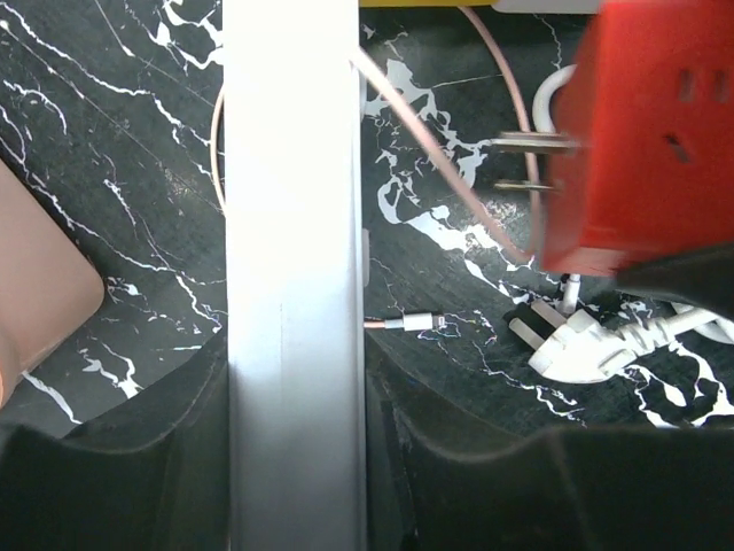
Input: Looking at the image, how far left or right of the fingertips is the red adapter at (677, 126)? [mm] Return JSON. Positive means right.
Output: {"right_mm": 83}
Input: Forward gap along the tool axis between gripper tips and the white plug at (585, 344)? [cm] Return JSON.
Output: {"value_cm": 3.2}
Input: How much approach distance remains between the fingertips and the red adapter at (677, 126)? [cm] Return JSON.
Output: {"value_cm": 1.2}
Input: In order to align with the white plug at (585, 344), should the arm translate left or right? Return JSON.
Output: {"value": "right"}
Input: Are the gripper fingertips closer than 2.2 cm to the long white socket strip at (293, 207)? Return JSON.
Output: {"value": false}
